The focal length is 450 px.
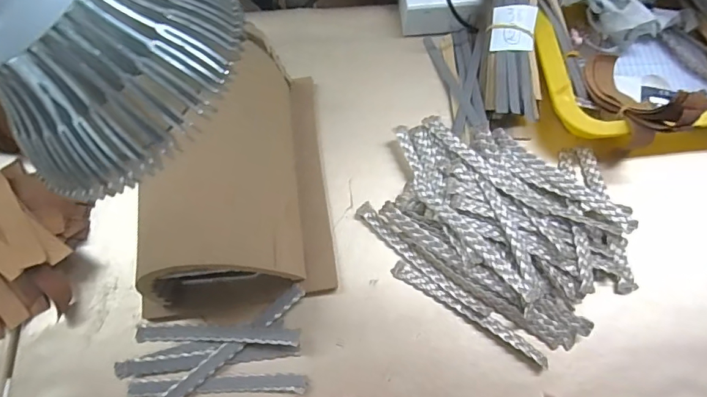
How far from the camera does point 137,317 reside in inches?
14.44

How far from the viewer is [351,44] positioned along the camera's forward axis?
0.47 metres

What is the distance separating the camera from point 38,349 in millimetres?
361

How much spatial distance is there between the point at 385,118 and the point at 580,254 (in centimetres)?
20.8

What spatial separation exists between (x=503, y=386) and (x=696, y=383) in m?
0.14

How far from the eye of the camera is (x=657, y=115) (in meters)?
0.35

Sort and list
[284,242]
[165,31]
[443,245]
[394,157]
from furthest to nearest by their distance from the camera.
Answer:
1. [394,157]
2. [443,245]
3. [284,242]
4. [165,31]

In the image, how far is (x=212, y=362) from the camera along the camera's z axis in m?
0.35

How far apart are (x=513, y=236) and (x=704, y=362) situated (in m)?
0.17

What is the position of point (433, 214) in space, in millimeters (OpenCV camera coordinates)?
(66, 13, 373)

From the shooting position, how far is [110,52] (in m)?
0.12

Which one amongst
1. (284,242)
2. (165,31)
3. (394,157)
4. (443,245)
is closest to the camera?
(165,31)

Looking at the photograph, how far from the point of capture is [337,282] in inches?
14.70

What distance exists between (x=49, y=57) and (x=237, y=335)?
0.27 meters

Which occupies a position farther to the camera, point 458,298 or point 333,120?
point 333,120

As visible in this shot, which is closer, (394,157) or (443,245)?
(443,245)

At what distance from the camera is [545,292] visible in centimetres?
35.9

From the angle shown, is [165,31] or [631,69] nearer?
[165,31]

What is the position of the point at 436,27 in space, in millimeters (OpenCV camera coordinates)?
(85, -174, 457)

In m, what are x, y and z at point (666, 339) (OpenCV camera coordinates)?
(0.247, 0.111, 0.356)

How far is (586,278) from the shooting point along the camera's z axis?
353mm

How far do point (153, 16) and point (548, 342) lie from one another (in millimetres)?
347

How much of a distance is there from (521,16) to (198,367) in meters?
0.40
